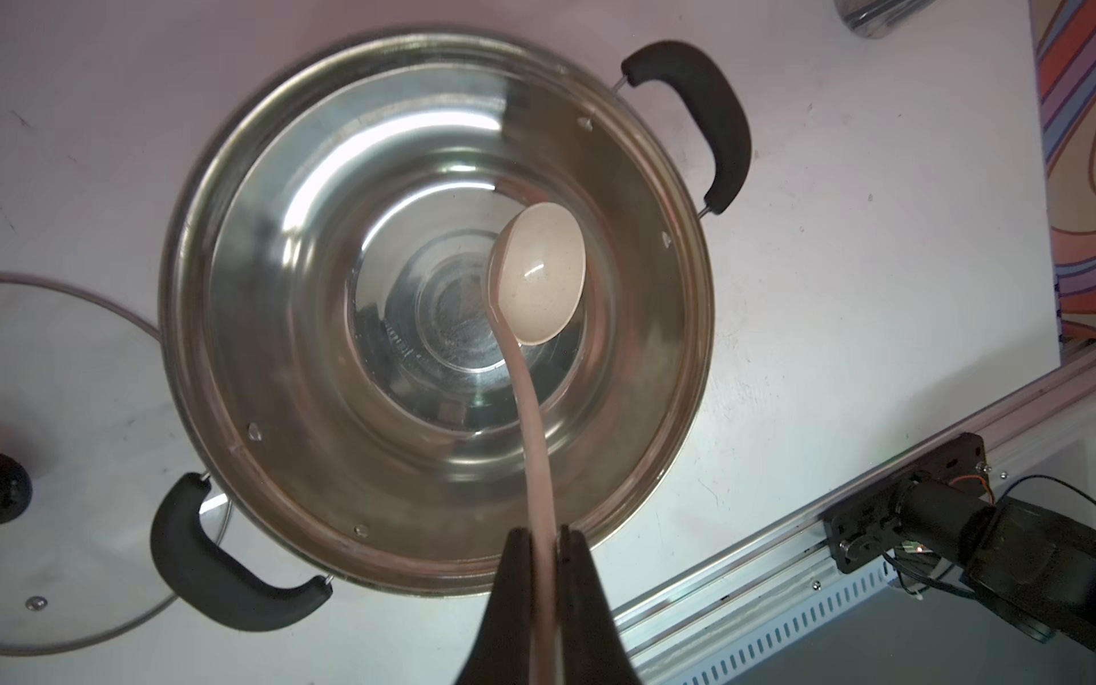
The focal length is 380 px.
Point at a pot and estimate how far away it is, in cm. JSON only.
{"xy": [359, 184], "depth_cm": 22.6}
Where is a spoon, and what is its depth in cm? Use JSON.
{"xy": [534, 279], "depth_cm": 26.8}
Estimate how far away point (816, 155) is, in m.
0.342
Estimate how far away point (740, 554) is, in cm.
37.9
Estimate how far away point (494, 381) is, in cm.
31.1
